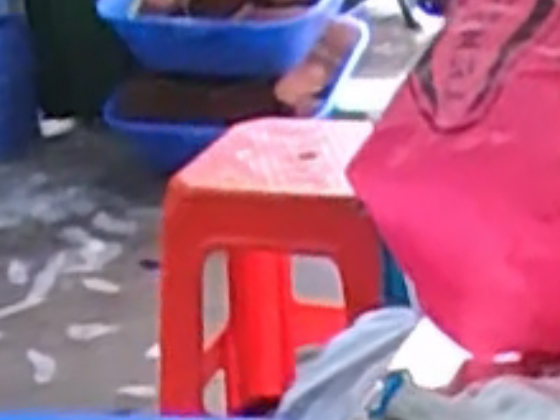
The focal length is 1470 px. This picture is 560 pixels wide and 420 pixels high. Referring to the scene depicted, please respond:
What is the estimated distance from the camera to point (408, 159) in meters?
0.707

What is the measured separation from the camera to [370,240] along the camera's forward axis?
1775mm

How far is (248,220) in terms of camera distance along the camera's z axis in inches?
70.26

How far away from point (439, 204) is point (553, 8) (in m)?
0.114

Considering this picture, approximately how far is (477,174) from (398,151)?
4.2cm

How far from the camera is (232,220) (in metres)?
1.795

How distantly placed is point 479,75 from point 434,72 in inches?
1.14

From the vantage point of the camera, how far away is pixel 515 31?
668 mm

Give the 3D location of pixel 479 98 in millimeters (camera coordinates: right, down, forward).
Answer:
(92, -52, 675)

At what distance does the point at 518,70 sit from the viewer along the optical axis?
0.660 meters

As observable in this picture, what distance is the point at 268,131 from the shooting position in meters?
1.915

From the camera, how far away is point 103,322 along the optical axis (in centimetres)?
264.0

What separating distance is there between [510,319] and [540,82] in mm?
182

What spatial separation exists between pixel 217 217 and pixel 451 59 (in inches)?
43.93

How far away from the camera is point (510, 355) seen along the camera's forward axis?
818 mm

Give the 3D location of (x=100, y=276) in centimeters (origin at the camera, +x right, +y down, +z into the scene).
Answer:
(-36.0, 13.2, 295.4)

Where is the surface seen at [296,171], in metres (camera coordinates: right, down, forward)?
(0.021, -0.050, 1.890)
